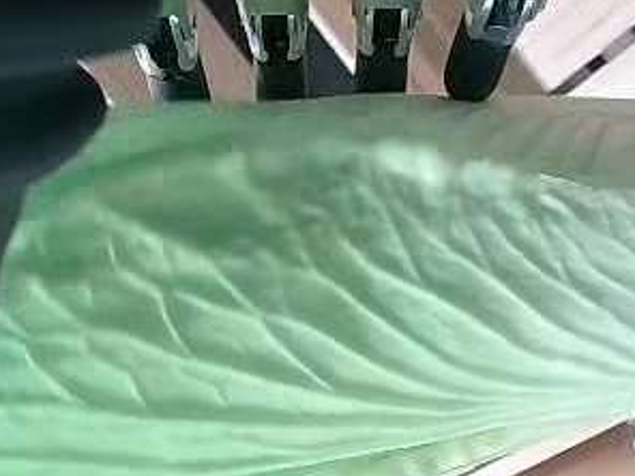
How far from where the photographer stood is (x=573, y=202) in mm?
135

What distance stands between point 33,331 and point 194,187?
0.035m

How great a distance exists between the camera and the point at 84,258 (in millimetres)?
113

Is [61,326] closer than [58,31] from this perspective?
No

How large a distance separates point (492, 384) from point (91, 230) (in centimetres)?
8.0

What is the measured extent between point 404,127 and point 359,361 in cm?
4.6

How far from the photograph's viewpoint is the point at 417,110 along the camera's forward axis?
13.9cm

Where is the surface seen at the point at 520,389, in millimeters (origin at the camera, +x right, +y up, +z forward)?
(41, -31, 135)

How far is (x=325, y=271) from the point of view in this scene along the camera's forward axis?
0.121 m

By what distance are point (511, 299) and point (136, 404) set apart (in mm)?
71

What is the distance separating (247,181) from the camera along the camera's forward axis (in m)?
0.121

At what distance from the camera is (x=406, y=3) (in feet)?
0.493

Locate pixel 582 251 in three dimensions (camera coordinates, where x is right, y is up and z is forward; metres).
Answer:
(0.052, -0.003, 0.133)

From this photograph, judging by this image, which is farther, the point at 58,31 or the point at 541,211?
the point at 541,211

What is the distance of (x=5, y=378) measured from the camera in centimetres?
11.0

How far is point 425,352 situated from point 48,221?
0.069 metres

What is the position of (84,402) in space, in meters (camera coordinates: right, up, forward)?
(-0.039, -0.028, 0.113)

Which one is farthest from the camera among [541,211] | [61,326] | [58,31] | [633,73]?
[633,73]

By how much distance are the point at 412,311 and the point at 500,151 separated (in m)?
0.038

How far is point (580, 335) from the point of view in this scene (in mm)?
135

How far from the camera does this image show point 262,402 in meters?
0.120

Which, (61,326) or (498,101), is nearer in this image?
(61,326)

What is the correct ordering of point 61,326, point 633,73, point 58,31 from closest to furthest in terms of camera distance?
1. point 58,31
2. point 61,326
3. point 633,73
